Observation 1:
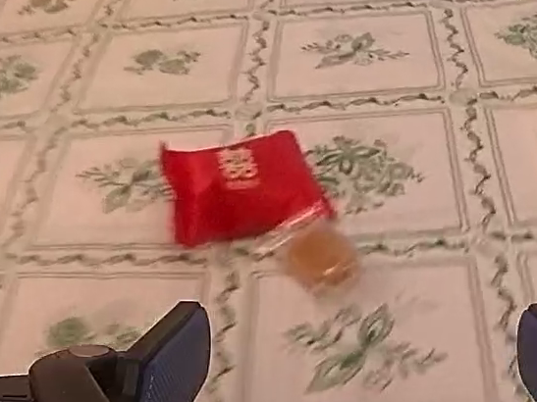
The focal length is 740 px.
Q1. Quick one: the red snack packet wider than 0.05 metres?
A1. no

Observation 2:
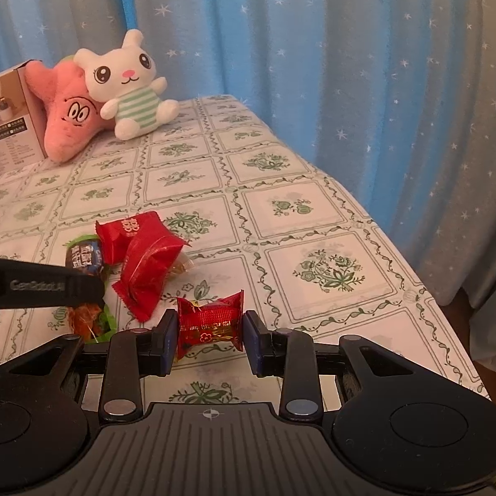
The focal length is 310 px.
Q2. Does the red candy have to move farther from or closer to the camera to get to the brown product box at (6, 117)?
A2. farther

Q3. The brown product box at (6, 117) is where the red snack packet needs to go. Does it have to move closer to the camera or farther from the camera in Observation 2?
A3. farther

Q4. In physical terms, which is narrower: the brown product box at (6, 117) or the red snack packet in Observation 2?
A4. the red snack packet

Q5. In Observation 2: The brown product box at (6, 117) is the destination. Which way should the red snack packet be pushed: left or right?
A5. left

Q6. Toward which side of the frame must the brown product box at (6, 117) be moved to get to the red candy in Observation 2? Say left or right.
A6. right

